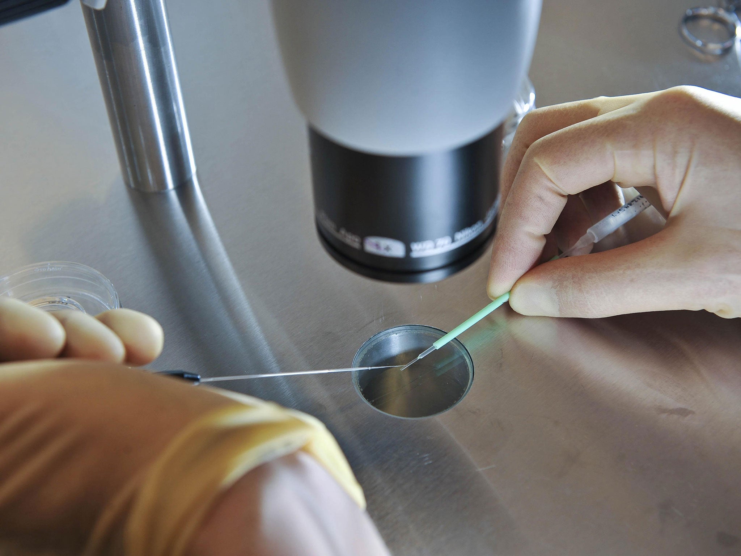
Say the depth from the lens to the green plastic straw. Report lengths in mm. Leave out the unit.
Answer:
421
